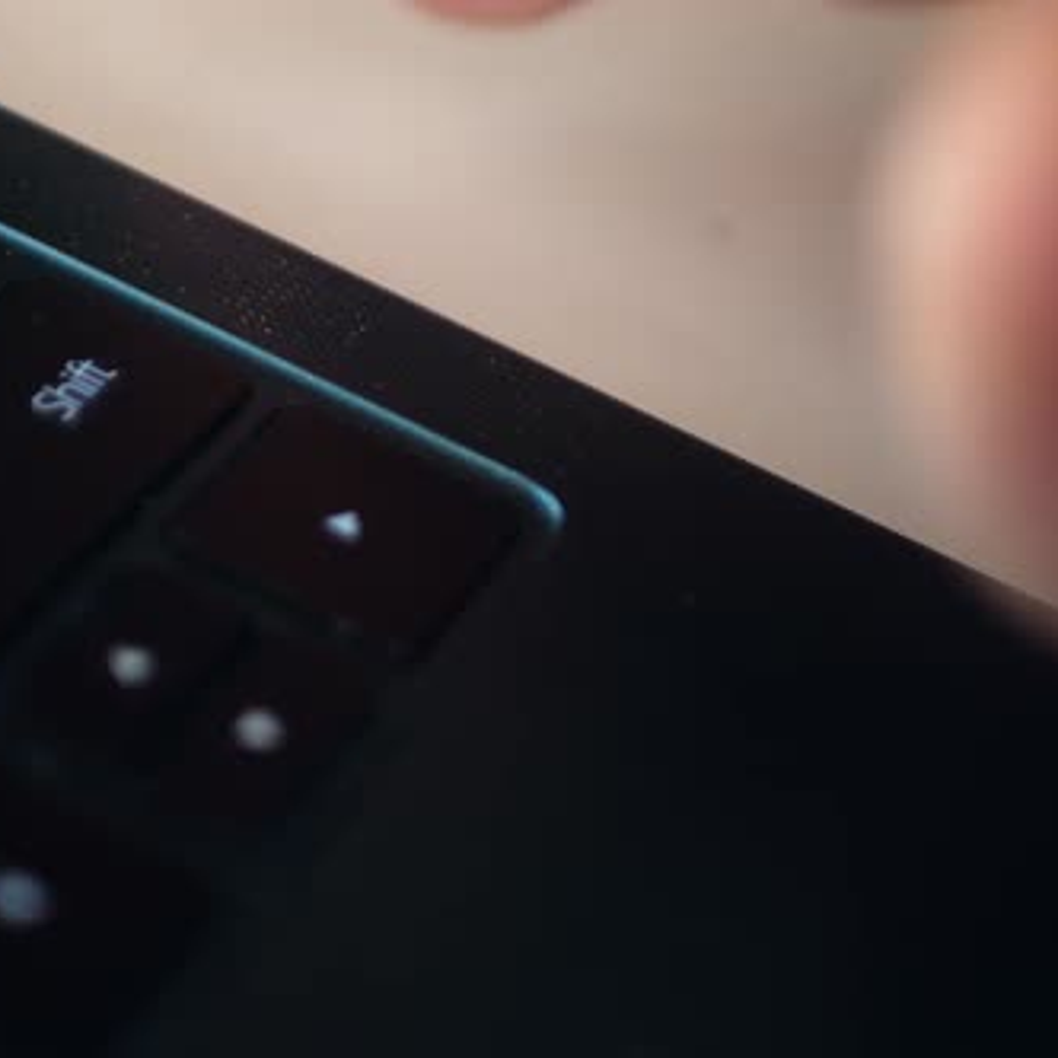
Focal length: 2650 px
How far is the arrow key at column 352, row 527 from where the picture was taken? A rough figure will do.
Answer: Around 13 cm.
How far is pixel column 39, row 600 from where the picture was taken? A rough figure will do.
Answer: Around 13 cm.
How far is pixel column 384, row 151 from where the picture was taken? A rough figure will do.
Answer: Around 16 cm.
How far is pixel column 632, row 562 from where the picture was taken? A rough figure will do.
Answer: Around 13 cm.
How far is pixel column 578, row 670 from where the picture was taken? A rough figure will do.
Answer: Around 13 cm.
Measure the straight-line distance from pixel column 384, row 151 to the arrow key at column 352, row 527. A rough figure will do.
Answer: Approximately 4 cm.
